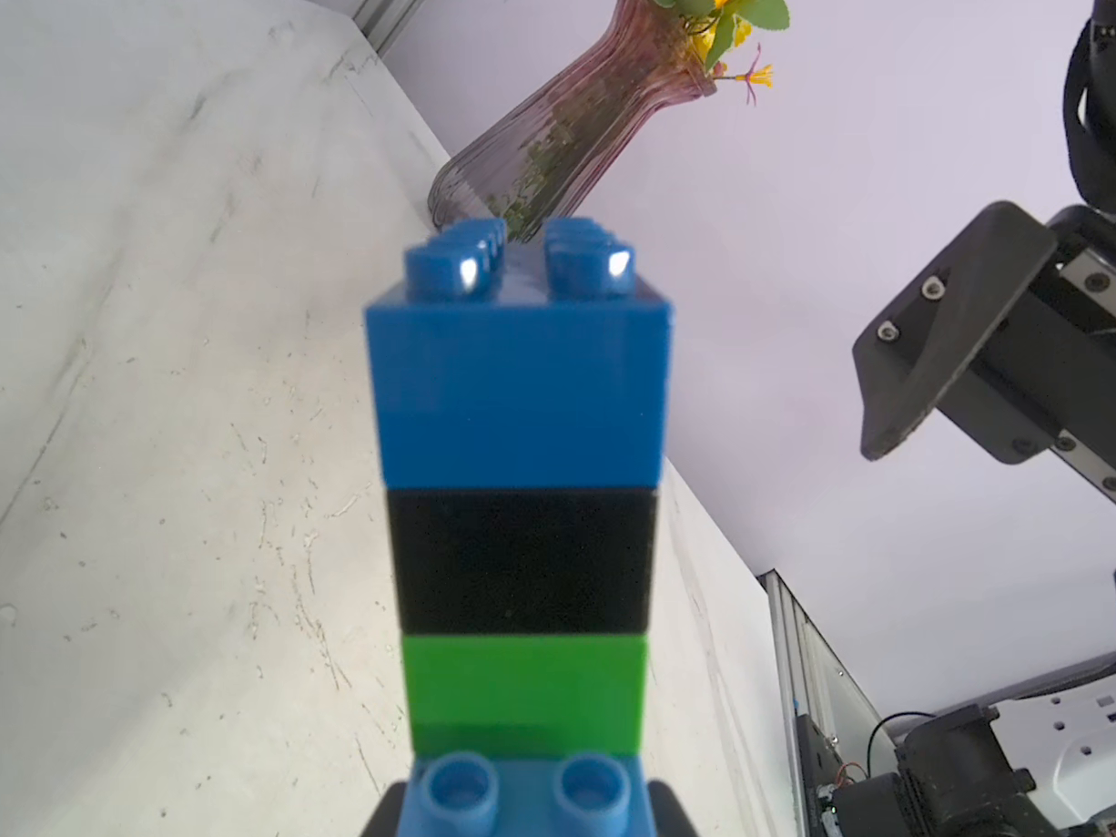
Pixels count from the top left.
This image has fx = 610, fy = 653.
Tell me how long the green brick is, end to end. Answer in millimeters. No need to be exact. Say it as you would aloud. thirty-one millimetres
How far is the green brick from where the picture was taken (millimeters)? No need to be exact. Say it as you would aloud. eighty millimetres
